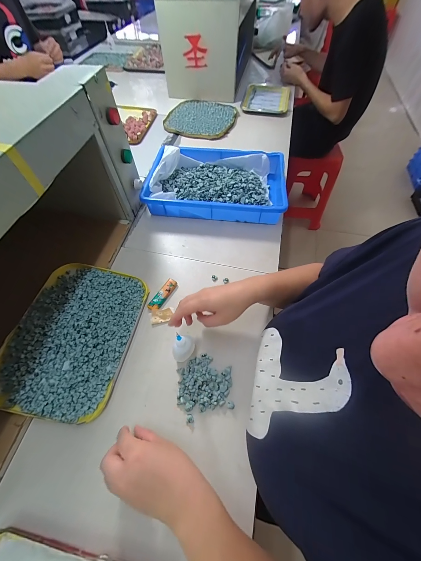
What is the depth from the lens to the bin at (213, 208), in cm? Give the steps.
Edges: (140, 190), (288, 200)
True size parallel to the image plane ≈ 41.5 cm
Size in pixels = √((288 − 140)² + (200 − 190)²) = 148 px
Focal length ≈ 220 px
Depth = focal length × true size / size in pixels = 220 × 41.5 / 148 = 61.7 cm
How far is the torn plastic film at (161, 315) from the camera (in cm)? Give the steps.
Edges: (150, 314), (173, 314)
True size parallel to the image plane ≈ 4.5 cm
Size in pixels = 173 − 150 = 23 px
Depth = focal length × true size / size in pixels = 220 × 4.5 / 23 = 43.0 cm
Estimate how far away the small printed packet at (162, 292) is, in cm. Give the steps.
Edges: (174, 280), (150, 310)
True size parallel to the image plane ≈ 8.1 cm
Size in pixels = √((174 − 150)² + (310 − 280)²) = 38 px
Depth = focal length × true size / size in pixels = 220 × 8.1 / 38 = 46.9 cm
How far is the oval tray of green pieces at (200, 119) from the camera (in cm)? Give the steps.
Edges: (167, 115), (234, 124)
True size parallel to the image plane ≈ 26.2 cm
Size in pixels = √((234 − 167)² + (124 − 115)²) = 68 px
Depth = focal length × true size / size in pixels = 220 × 26.2 / 68 = 84.8 cm
